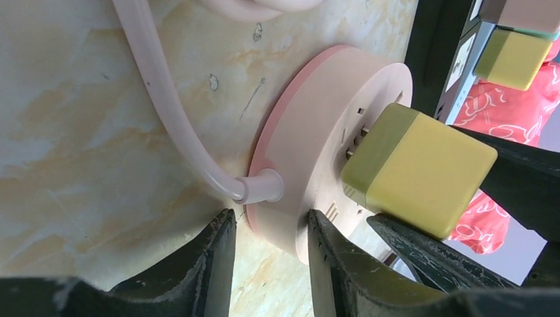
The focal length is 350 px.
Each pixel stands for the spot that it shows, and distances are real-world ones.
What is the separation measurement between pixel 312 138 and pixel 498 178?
0.270 feet

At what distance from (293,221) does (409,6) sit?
0.16 meters

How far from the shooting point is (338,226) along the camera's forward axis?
0.594 ft

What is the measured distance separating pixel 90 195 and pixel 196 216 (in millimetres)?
47

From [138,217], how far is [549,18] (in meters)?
0.24

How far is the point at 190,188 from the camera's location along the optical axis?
12.5 centimetres

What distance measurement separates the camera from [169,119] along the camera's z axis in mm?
101

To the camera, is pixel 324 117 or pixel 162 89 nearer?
pixel 162 89

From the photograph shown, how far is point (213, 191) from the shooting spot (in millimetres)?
136

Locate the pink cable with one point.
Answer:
(156, 82)

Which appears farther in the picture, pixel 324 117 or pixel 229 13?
pixel 324 117

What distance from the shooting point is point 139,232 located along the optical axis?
0.11 metres

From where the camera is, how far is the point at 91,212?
0.10 metres

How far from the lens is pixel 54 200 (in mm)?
86

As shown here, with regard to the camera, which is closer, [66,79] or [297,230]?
[66,79]

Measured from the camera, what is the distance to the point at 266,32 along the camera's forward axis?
0.12 metres

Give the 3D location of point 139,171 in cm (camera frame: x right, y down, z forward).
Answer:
(-4.2, 0.4, 10.4)

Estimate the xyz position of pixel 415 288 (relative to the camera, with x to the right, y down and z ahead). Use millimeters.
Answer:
(27, 26, 71)
